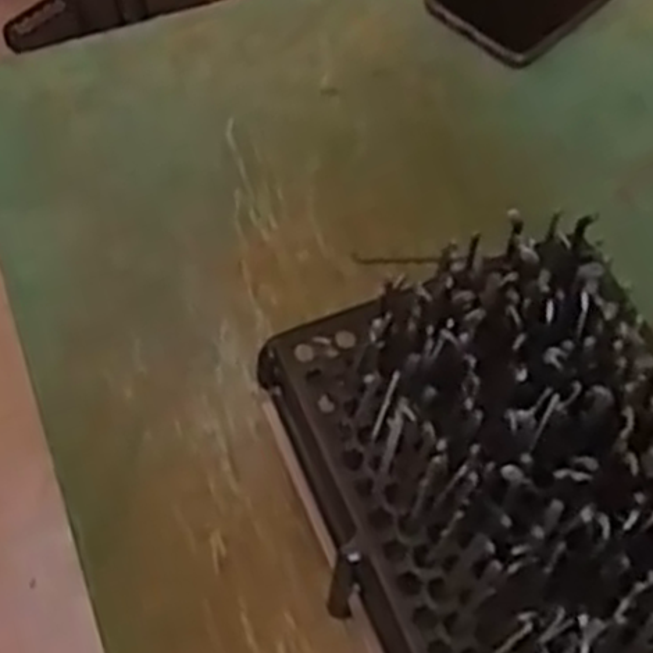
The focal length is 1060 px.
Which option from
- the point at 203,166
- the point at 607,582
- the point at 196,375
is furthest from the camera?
the point at 203,166

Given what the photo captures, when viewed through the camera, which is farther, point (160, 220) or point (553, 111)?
point (553, 111)

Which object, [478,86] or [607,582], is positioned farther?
[478,86]

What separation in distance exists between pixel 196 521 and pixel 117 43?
29.4 centimetres

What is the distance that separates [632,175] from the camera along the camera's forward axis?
0.603 metres

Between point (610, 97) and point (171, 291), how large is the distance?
28.1 cm

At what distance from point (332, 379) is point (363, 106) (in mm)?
233

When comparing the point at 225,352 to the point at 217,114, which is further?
the point at 217,114

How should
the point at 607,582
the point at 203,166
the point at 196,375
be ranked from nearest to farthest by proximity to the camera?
1. the point at 607,582
2. the point at 196,375
3. the point at 203,166

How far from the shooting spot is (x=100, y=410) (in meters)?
0.498

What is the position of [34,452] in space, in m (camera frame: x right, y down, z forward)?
(-0.310, 0.133, 1.121)

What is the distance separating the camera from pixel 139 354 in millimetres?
513

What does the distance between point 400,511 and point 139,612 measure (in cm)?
13.0

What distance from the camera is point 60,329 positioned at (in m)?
0.513

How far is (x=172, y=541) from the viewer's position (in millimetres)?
473

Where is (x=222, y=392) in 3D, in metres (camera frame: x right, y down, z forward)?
(-0.050, 0.031, 0.510)

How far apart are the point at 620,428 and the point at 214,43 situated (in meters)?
0.350

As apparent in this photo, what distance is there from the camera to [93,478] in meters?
0.485

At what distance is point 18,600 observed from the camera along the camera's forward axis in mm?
1051

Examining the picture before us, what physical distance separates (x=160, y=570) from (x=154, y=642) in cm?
2.9

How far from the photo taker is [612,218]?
0.586 metres

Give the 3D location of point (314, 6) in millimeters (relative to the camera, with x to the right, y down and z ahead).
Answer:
(-6, -195, 635)

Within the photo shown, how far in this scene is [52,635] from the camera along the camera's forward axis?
1.041 metres
